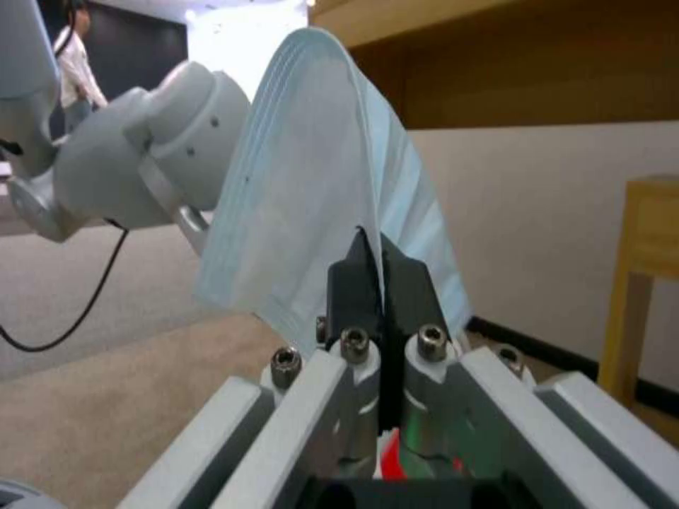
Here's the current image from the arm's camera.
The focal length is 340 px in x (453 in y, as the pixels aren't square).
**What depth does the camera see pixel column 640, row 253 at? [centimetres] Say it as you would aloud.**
Forty-four centimetres

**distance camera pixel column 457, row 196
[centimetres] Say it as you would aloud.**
One hundred twenty-eight centimetres

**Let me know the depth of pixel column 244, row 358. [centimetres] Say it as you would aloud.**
One hundred eleven centimetres

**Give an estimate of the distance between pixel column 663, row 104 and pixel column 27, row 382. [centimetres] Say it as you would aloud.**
One hundred sixty-three centimetres

